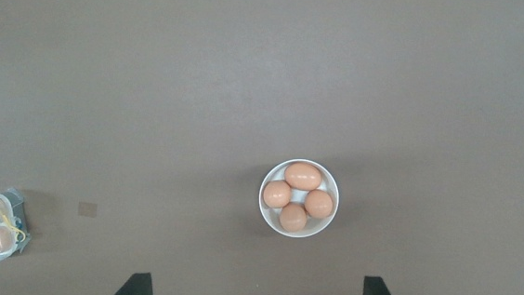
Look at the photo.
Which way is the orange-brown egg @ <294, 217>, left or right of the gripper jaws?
right
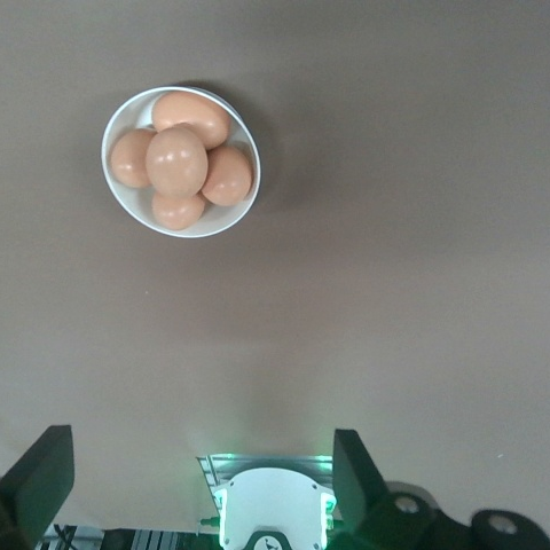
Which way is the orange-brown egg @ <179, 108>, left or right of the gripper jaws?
left
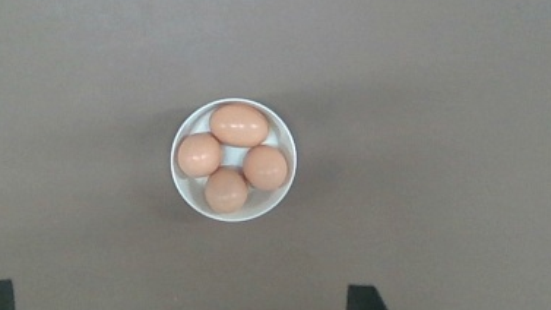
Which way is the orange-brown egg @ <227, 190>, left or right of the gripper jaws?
right
